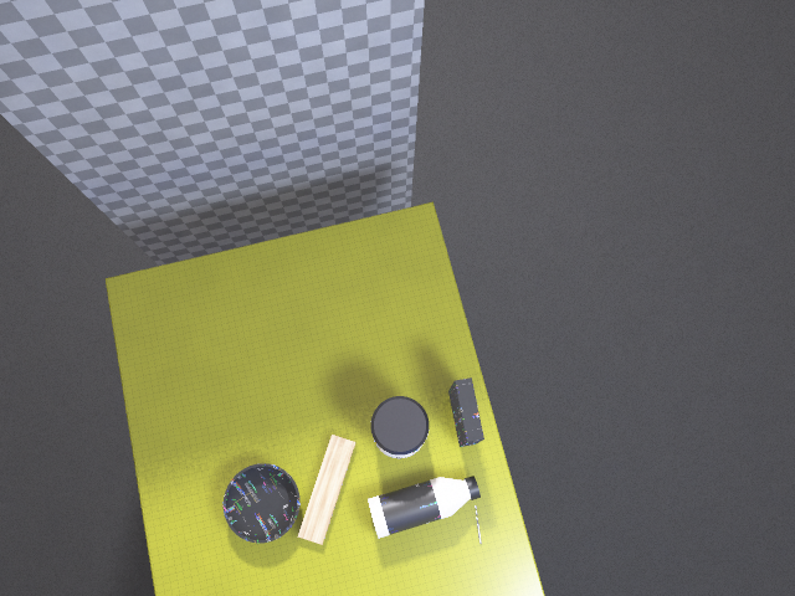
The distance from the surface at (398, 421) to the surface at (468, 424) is 8.9 cm.
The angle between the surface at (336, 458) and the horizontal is 0 deg.
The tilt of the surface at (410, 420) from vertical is 90 deg.
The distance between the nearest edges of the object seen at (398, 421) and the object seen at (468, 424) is 4.2 cm.
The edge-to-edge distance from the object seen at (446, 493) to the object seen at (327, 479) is 4.2 cm.
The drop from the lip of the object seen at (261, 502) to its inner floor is 2.3 cm.
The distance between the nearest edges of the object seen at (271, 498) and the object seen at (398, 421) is 11.8 cm.
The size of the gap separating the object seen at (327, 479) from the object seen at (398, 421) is 2.5 cm.
